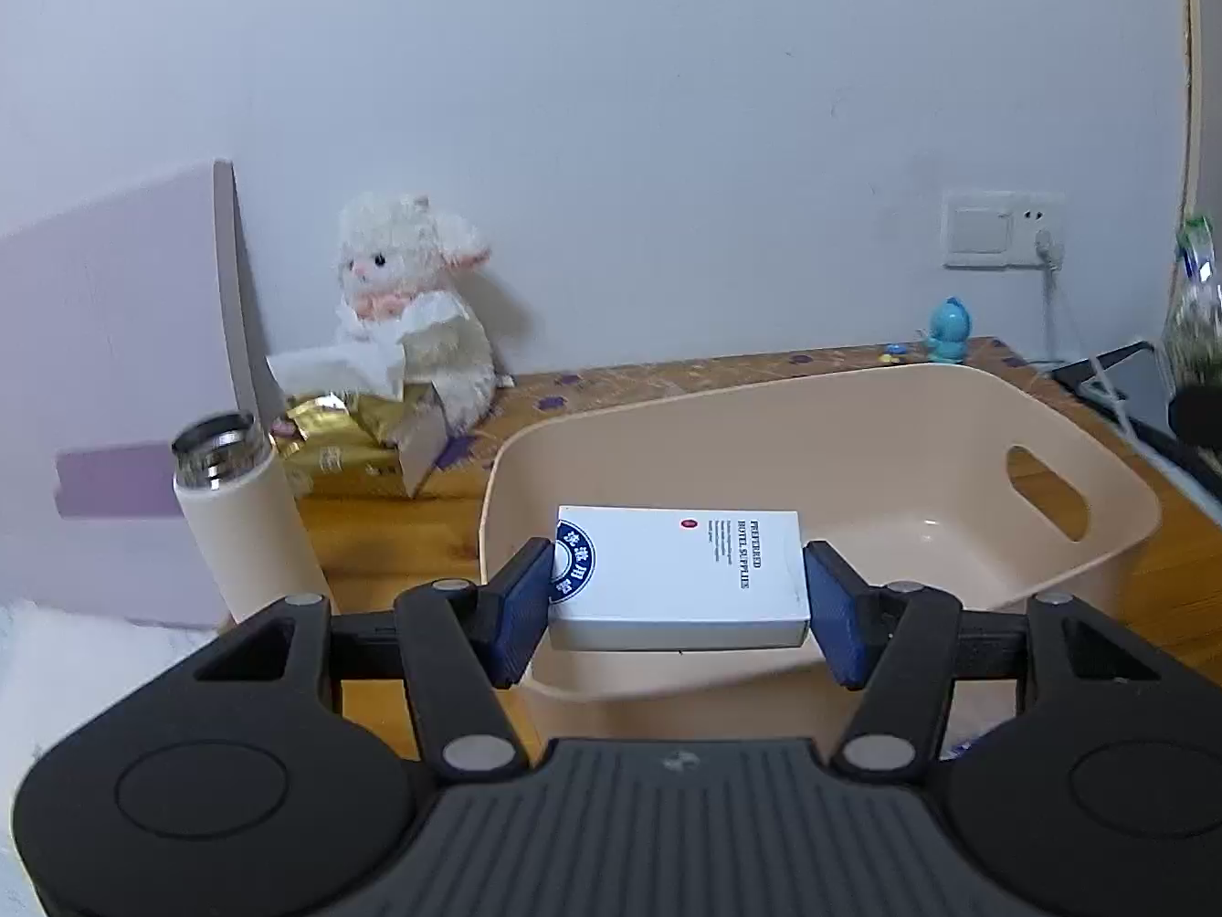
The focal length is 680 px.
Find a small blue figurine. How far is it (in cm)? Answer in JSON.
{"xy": [953, 330], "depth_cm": 68.0}
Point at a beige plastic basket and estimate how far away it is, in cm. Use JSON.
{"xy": [1127, 516], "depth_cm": 27.4}
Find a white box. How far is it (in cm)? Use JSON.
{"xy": [679, 575], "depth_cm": 14.5}
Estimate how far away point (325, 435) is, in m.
0.52
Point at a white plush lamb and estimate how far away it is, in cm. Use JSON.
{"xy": [409, 308], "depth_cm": 57.4}
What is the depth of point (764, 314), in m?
0.74
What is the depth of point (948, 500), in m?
0.43
